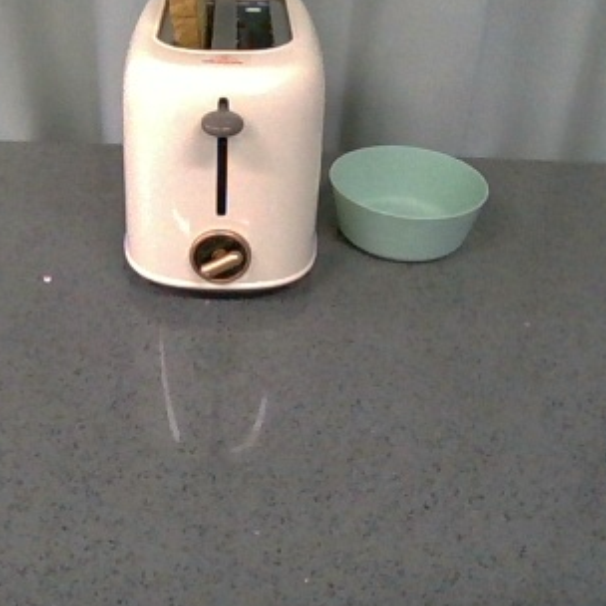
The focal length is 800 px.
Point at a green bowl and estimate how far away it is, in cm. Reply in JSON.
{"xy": [409, 196], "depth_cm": 66.2}
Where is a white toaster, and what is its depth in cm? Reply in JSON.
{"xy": [224, 118], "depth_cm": 44.8}
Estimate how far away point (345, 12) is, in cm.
69.7
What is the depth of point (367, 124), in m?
0.750
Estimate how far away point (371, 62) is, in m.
0.718
